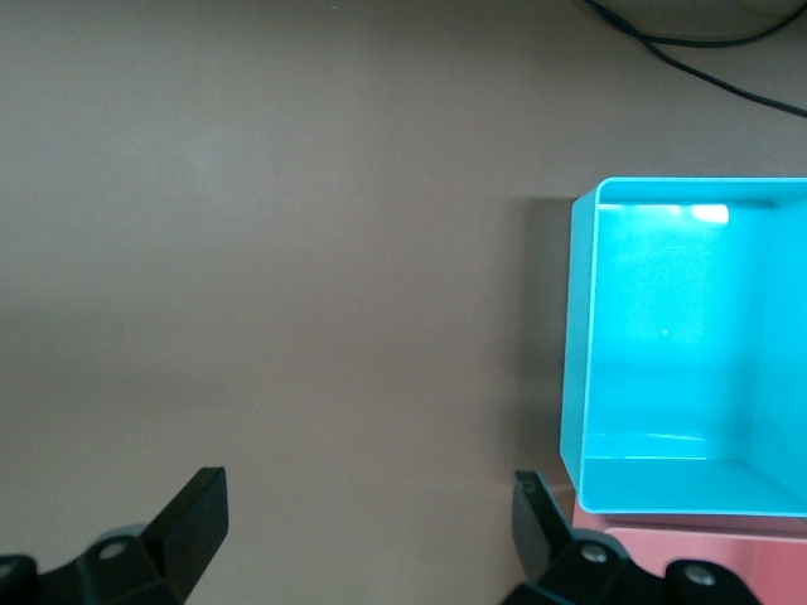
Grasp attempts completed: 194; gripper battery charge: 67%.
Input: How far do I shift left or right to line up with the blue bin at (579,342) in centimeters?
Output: right: 18.6 cm
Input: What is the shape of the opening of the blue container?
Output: Rectangular with rounded corners
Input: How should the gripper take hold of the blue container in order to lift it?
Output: Pinch one side wall firmly
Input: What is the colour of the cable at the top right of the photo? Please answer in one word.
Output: Black
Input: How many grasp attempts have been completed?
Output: 194 grasp attempts
